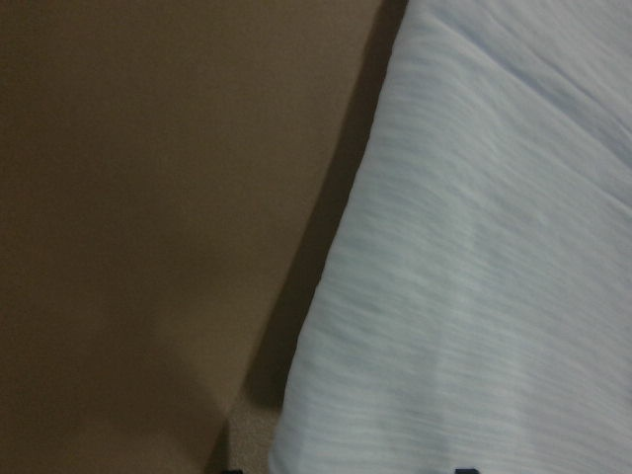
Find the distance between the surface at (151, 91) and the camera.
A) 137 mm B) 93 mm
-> A
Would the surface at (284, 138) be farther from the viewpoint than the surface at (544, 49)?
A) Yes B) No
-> B
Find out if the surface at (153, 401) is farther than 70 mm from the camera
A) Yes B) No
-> A
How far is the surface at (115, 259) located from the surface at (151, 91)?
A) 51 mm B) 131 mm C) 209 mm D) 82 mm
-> A
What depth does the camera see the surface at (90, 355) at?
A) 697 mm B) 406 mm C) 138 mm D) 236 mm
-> C
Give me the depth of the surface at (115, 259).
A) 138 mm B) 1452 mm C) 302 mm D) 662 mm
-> A
